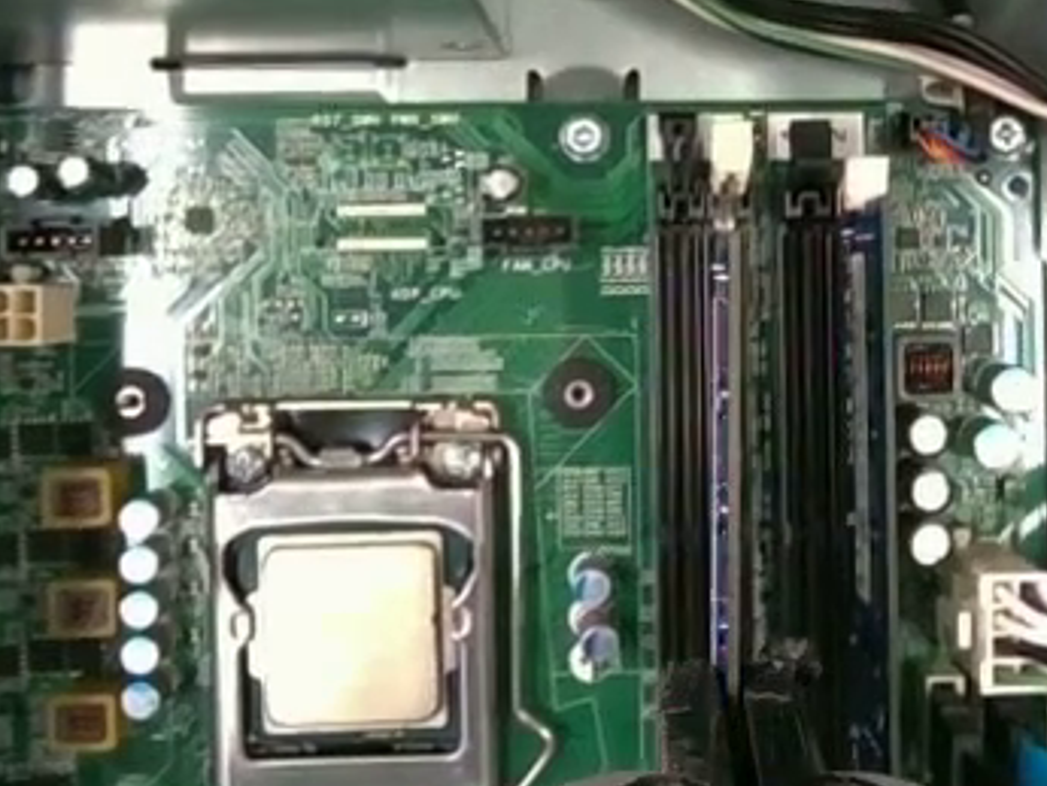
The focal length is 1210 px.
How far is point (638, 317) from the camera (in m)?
0.206
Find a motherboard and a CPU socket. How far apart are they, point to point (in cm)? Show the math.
Motherboard: pixel (198, 490), depth ≈ 20.0 cm
CPU socket: pixel (353, 535), depth ≈ 19.8 cm
Difference across the image ≈ 2.7 cm
Depth difference = 20.0 - 19.8 = 0.2 cm
Distance = √(difference across the image² + depth difference²) = √(2.7² + 0.2²) = 2.7 cm
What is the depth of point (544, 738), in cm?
20.2
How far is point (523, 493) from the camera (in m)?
0.204
